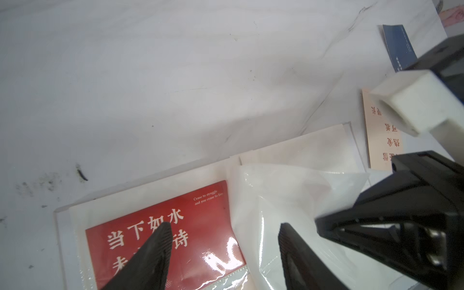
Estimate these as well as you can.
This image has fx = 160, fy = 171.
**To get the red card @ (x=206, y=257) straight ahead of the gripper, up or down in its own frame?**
down

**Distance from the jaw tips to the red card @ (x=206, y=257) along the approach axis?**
0.043 m

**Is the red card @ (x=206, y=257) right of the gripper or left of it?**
left

